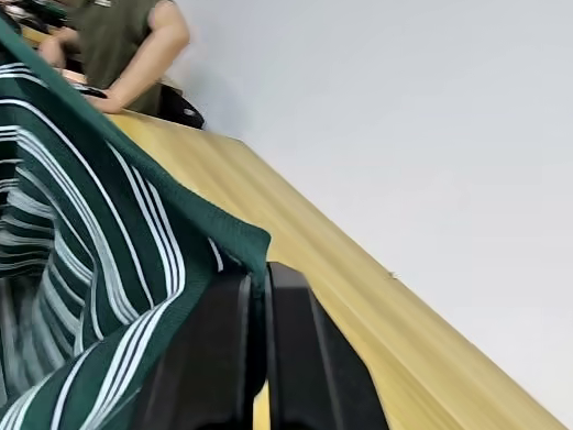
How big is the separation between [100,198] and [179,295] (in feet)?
0.236

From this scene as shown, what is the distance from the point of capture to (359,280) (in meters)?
0.692

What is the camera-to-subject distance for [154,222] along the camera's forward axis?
124mm

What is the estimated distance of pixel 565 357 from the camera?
0.564m

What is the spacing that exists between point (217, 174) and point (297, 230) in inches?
9.48

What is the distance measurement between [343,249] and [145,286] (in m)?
0.681

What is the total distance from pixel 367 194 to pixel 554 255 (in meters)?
0.356

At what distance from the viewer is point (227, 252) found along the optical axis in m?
0.094

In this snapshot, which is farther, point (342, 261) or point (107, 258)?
point (342, 261)

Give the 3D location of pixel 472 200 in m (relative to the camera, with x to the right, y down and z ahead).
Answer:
(0.345, -0.025, 0.656)

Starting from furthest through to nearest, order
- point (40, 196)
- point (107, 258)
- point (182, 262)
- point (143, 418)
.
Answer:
point (40, 196)
point (107, 258)
point (182, 262)
point (143, 418)

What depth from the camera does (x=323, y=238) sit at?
787 mm

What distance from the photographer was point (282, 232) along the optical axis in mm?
710

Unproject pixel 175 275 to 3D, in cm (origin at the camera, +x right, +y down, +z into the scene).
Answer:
(-4.0, 2.2, 11.6)

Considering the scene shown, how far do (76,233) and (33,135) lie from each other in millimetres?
54

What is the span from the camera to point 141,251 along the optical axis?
0.131 metres

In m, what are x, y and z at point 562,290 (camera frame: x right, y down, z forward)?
(0.447, 0.124, 0.567)

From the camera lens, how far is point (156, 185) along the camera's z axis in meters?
0.114

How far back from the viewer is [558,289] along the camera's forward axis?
570mm

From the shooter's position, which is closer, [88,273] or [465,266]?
[88,273]

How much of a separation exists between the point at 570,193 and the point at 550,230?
0.064m

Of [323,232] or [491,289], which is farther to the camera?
[323,232]

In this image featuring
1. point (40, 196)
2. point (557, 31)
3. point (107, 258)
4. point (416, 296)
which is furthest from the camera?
point (416, 296)
